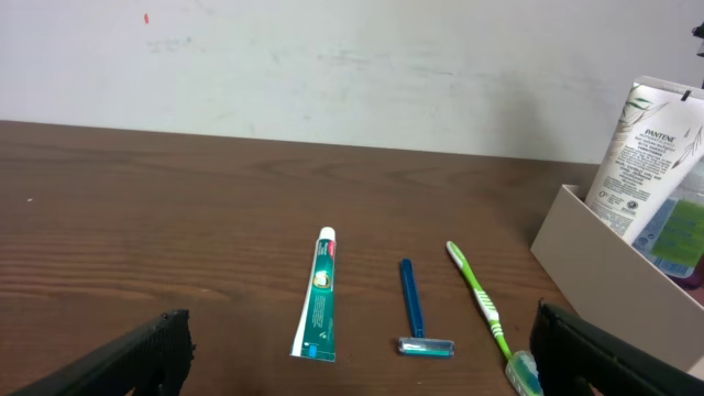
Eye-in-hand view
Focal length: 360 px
### If the gripper must move toward the tube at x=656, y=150, should it shift left or right in the camera image?
Right.

### In the camera image, with column numbers increasing leftward, does the tube have a smaller or larger column number than the gripper?
Smaller.

